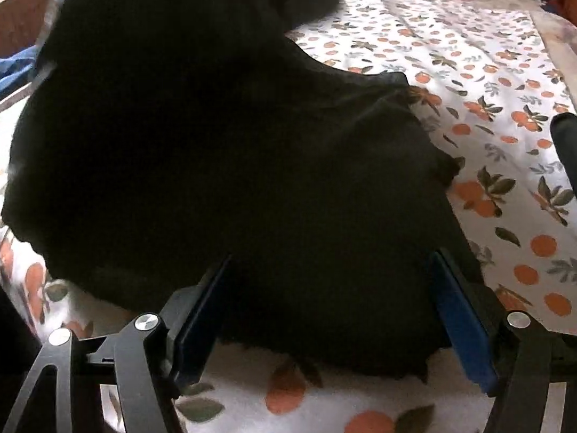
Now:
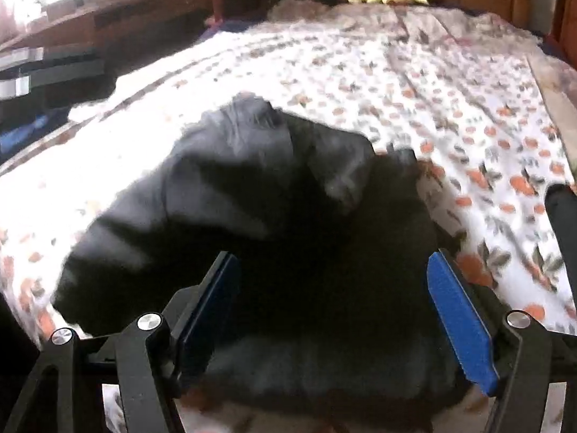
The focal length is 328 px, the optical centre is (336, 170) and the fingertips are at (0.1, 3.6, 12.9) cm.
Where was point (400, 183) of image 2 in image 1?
[391, 103]
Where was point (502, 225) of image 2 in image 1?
[504, 154]
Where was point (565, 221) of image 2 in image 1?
[575, 144]
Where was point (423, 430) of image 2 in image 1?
[414, 374]
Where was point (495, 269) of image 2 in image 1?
[497, 196]
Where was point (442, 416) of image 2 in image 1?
[438, 356]
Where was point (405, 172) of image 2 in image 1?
[397, 91]
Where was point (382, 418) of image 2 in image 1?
[364, 365]
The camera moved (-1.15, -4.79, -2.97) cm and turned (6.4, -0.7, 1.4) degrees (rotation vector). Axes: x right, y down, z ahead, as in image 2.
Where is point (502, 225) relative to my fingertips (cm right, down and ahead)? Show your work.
Same point in image 1: (504, 154)
Lens distortion: too large to triangulate
Depth ≈ 32.5 cm
Right of the camera ≈ 18.3 cm
Down from the camera ≈ 6.1 cm
Offset = (right, down, depth) - fingertips = (18.3, 6.1, 32.5) - (0.1, 3.6, 12.9) = (18.2, 2.5, 19.6) cm
Would the fingertips close on that exact spot? no
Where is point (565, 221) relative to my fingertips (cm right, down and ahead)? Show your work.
Same point in image 1: (575, 144)
Lens distortion: too large to triangulate
Depth ≈ 25.4 cm
Right of the camera ≈ 21.8 cm
Down from the camera ≈ 4.8 cm
Offset = (right, down, depth) - fingertips = (21.8, 4.8, 25.4) - (0.1, 3.6, 12.9) = (21.7, 1.2, 12.5) cm
Would the fingertips close on that exact spot? no
